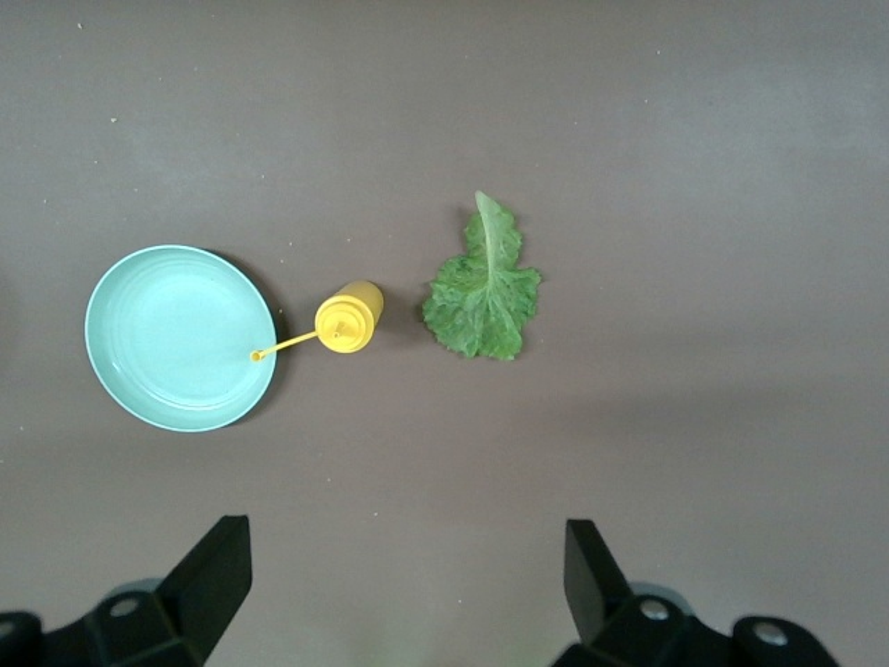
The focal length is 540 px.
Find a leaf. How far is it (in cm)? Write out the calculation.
Location: (477, 311)
Edges: (458, 350), (518, 232)
Span in pixels = √((518 - 458)² + (350 - 232)²) = 132 px
True span ≈ 13.6 cm
Distance from the camera = focal length × true span / span in pixels = 540 × 13.6 / 132 = 55.6 cm
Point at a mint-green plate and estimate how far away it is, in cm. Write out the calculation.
Location: (177, 320)
Edges: (86, 339), (275, 339)
Span in pixels = 275 - 86 = 189 px
True span ≈ 19.7 cm
Distance from the camera = focal length × true span / span in pixels = 540 × 19.7 / 189 = 56.3 cm
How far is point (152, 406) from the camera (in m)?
0.579
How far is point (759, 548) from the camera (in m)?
0.629
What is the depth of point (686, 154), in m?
0.541
